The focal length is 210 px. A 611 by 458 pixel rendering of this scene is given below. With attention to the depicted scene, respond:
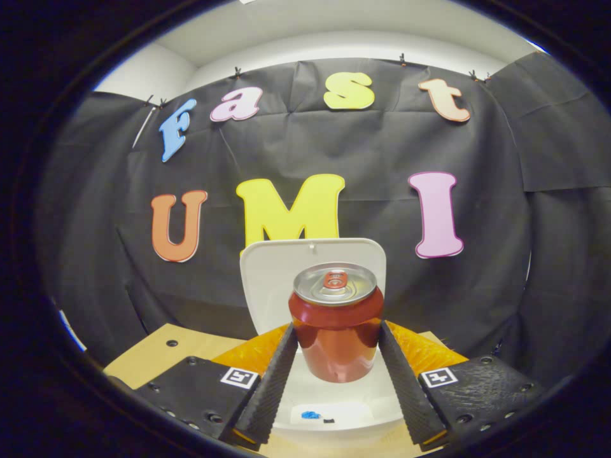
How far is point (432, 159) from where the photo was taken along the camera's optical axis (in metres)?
0.543

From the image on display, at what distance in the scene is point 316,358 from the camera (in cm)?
11.9

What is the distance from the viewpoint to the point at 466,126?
49.3 cm

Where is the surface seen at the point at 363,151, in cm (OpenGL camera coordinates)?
(17.8, 28.9, -60.1)

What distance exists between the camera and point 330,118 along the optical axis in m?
0.623

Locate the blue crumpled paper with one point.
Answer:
(311, 415)

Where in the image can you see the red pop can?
(336,324)

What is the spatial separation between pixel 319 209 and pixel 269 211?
0.156 meters

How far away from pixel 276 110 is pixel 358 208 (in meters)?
0.535

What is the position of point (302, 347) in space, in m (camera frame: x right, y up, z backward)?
(-0.006, -0.099, -0.127)

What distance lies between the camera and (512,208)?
0.451 m

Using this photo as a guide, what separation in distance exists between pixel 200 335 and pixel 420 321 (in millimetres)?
882

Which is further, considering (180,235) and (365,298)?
(180,235)

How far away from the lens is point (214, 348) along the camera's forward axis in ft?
1.924

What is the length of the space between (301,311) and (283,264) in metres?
0.141

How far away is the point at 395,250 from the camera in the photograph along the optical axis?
0.567 m

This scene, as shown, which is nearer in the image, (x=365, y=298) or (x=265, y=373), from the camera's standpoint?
(x=265, y=373)

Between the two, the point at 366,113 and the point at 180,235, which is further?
the point at 180,235

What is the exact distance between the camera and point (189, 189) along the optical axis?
0.672 meters
